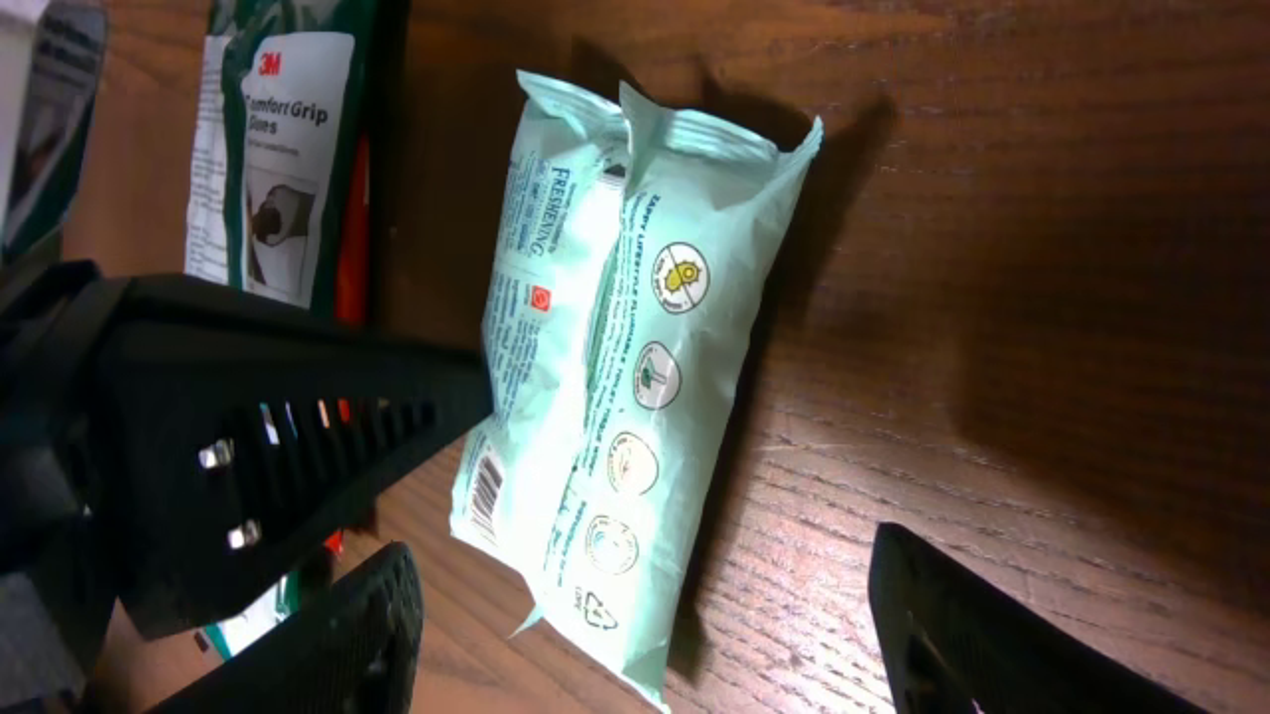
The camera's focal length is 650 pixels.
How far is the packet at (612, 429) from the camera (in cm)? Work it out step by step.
True size ≈ 11.7 cm
Endpoints: (573, 642), (671, 111)
Size in pixels = √((671 - 573)² + (642 - 111)²) = 540 px
Depth = focal length · true size / size in pixels = 650 · 11.7 / 540 = 14.1 cm
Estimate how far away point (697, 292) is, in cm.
12.1
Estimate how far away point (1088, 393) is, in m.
0.10
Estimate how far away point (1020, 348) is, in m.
0.11
